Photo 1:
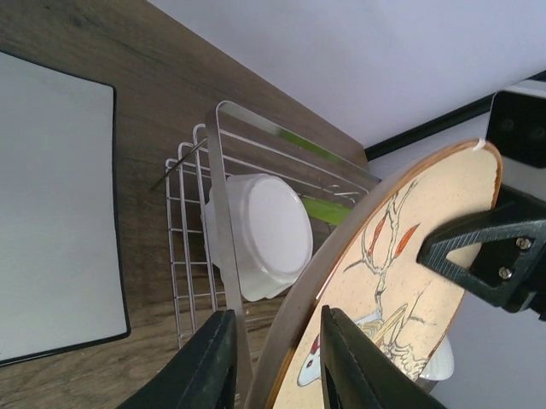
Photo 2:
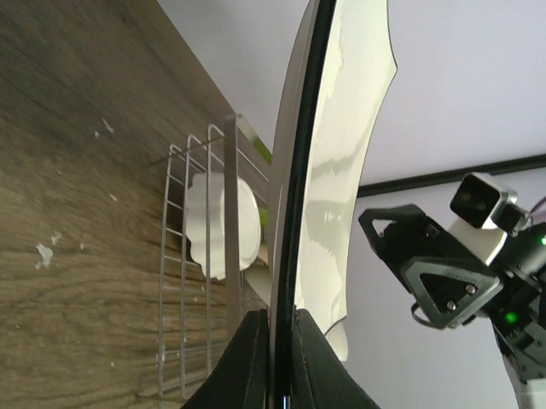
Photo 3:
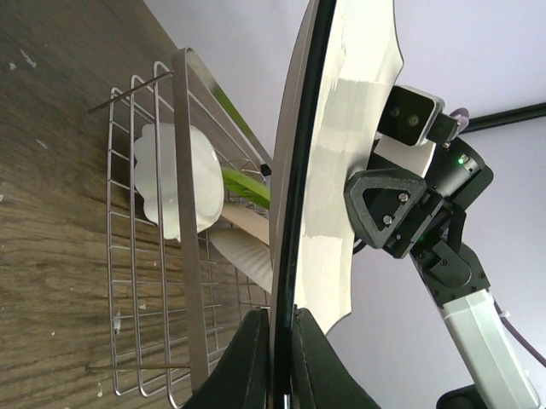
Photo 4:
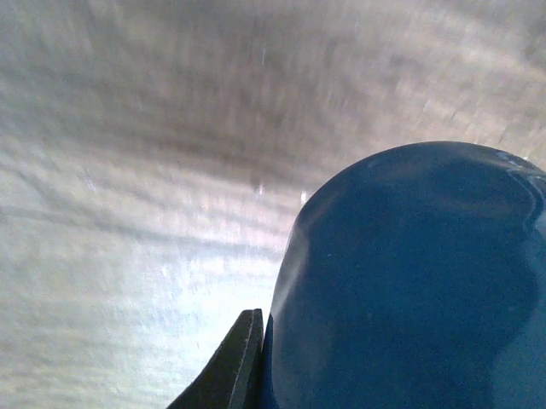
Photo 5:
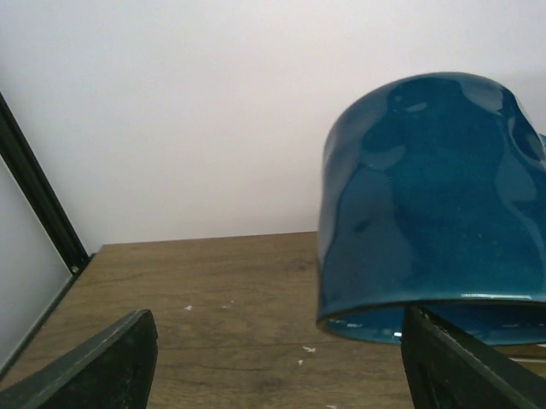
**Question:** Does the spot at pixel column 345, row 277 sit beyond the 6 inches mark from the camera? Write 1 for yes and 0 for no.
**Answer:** 0

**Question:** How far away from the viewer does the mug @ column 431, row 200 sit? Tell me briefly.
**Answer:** About 3.5 inches from the camera.

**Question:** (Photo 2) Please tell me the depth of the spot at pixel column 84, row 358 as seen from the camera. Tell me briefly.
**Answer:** It's 10.1 inches away.

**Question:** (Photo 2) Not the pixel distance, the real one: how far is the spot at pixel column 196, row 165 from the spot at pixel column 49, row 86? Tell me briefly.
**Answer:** Around 9.1 inches, point to point.

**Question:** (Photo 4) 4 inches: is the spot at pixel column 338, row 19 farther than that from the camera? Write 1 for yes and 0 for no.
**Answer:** 1

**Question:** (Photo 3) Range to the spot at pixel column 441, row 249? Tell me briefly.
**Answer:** About 13.3 inches from the camera.

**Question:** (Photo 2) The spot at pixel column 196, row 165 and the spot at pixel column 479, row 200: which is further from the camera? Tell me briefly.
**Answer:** I think the spot at pixel column 196, row 165.

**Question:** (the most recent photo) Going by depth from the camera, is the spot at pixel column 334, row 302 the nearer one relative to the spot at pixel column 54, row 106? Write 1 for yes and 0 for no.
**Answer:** 1

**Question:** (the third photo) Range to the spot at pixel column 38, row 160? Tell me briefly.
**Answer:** The camera is 10.2 inches from the spot at pixel column 38, row 160.

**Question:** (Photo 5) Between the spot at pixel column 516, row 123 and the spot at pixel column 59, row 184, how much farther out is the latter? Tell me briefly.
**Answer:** About 18.2 inches further away.

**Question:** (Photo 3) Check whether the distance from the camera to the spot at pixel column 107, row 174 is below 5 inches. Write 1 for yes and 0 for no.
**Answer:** 0

